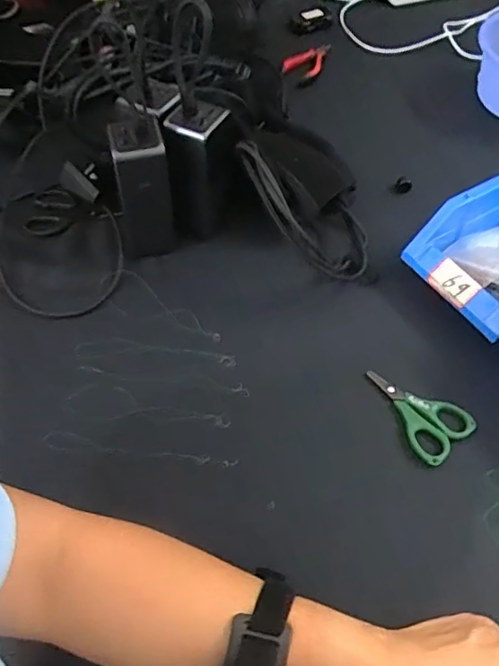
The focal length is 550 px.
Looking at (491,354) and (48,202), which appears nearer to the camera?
(491,354)

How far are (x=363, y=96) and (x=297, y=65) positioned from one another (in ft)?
0.343

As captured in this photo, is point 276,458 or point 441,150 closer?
point 276,458

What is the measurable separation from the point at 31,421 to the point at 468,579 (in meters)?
0.371

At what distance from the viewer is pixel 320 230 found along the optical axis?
23.61 inches

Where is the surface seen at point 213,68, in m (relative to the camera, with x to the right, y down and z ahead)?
(-0.041, -0.295, 0.613)

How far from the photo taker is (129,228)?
561 mm

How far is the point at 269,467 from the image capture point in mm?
450

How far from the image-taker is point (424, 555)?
0.416m

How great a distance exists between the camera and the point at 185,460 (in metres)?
0.452

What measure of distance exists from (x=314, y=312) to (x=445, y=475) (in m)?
0.187

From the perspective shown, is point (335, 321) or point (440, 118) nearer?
point (335, 321)

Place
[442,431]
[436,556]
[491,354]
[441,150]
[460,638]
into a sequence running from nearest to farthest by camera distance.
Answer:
[460,638] → [436,556] → [442,431] → [491,354] → [441,150]

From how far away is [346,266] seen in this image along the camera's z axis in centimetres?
57.0

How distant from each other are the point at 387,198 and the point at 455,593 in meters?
0.442

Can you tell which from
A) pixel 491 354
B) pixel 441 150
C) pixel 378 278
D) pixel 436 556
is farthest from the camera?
pixel 441 150

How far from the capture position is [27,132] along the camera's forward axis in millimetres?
675

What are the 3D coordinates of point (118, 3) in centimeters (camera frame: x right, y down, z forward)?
(-16.1, -40.6, 67.7)

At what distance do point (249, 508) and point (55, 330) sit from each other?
10.03 inches

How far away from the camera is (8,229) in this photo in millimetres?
592

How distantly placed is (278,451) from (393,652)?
0.173m

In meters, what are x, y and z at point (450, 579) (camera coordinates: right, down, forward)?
(0.148, 0.182, 0.405)

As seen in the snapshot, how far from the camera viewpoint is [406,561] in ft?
1.363
